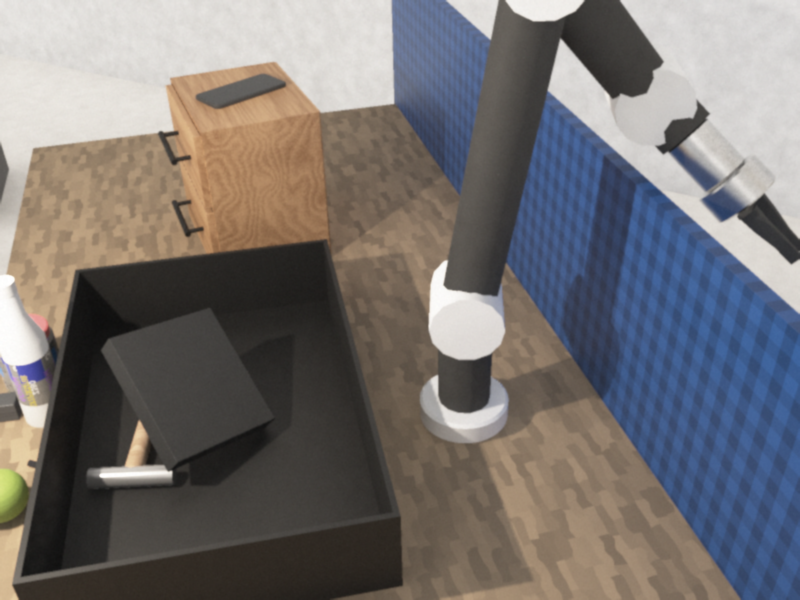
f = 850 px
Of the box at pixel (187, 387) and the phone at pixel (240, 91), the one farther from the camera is the phone.
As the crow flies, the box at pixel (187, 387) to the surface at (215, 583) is 0.30 meters.
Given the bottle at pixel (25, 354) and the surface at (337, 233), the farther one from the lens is the surface at (337, 233).
